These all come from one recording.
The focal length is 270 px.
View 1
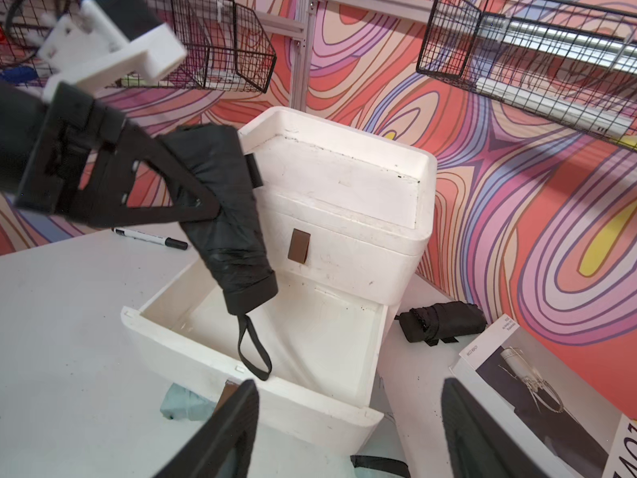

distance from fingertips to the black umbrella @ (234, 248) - 189 mm
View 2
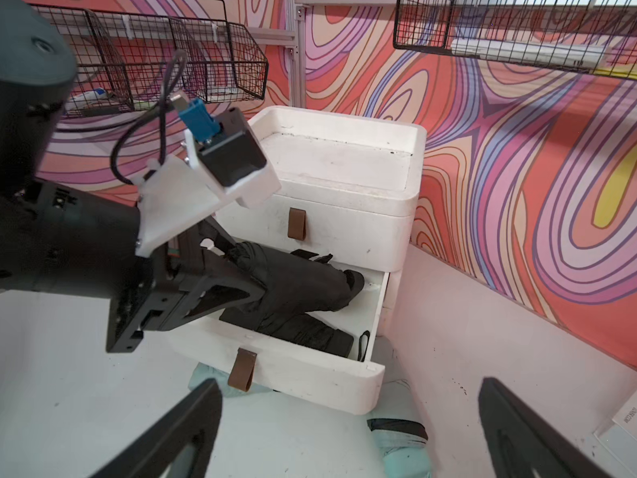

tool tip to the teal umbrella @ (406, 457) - 272 mm
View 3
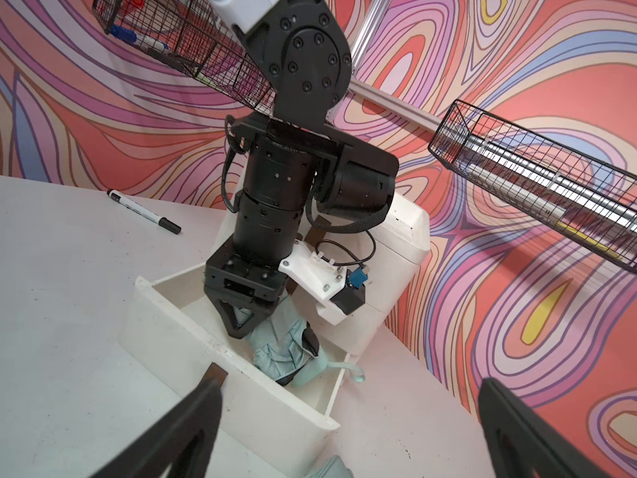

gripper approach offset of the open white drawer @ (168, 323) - 154 mm
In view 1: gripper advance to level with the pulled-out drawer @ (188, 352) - 125 mm
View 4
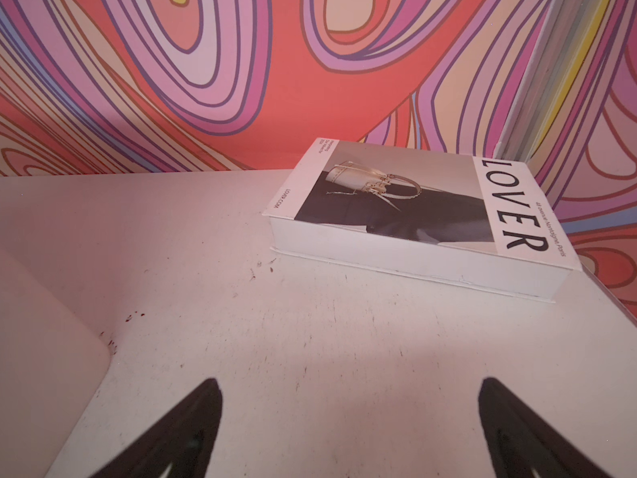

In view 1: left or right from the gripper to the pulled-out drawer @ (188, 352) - left
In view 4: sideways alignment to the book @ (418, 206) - right by 62 mm
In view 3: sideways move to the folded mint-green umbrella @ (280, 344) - left by 91 mm
